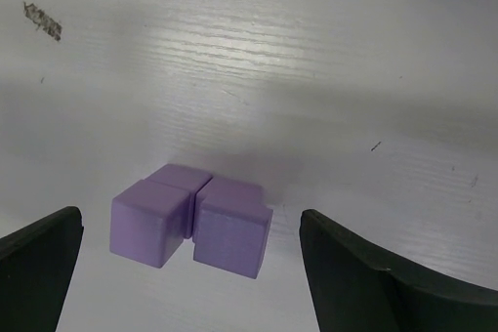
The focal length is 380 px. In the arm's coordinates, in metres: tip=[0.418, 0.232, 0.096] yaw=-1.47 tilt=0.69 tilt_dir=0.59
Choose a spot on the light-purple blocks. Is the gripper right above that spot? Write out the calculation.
Light-purple blocks: at (186, 214)
Where the gripper would land: (212, 194)
Error right in the image ≈ -0.018 m
Error up in the image ≈ -0.016 m
Image right, in the arm's axes = (cos(yaw), sin(yaw)) = (cos(-1.47), sin(-1.47)) = (0.101, -0.995)
Image up, in the arm's axes = (-sin(yaw), cos(yaw)) = (0.995, 0.101)
Move = error right × image right + error up × image up = -0.018 × (0.101, -0.995) + (-0.016) × (0.995, 0.101) = (-0.018, 0.016) m
Goal = tip + move = (0.418, 0.232) + (-0.018, 0.016) = (0.400, 0.248) m
Length of the move = √((-0.018)² + 0.016²) = 0.024 m
Lined up (within 0.02 m)? 0.024 ≥ 0.02, so no
